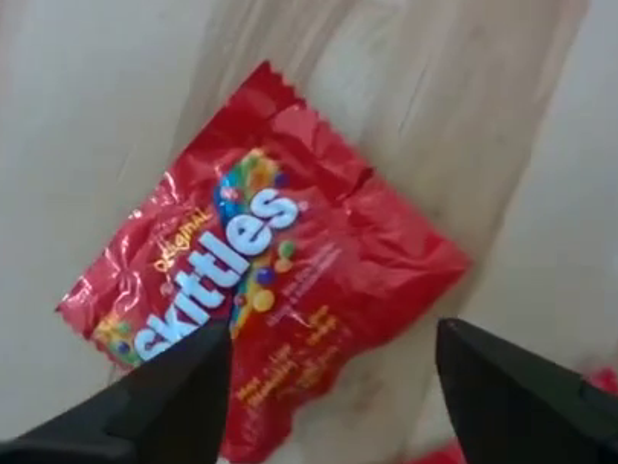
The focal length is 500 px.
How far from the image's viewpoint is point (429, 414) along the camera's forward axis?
140mm

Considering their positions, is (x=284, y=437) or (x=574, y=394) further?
(x=284, y=437)

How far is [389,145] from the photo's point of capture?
0.419 ft

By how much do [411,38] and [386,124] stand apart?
0.070 ft

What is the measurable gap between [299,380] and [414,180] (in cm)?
5.9

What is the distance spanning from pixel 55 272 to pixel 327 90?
8.5 cm

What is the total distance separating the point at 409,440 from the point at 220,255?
7.7 centimetres

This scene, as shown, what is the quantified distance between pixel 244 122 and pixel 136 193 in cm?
3.4

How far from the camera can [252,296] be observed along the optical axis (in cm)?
12.0

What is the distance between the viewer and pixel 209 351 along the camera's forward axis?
84 mm

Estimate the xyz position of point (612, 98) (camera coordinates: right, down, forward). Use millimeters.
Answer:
(77, -34, 129)

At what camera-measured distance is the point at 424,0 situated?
0.123 m

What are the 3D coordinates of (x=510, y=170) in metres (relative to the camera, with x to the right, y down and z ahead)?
(0.052, -0.016, 0.130)

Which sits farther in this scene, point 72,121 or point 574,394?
point 72,121

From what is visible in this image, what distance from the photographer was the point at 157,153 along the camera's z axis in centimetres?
12.4

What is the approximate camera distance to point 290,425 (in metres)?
0.134

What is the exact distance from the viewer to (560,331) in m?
0.138

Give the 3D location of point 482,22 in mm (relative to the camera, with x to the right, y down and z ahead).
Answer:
(43, -51, 125)

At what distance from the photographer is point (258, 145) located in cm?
12.0

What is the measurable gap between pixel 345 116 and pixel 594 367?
9.9cm
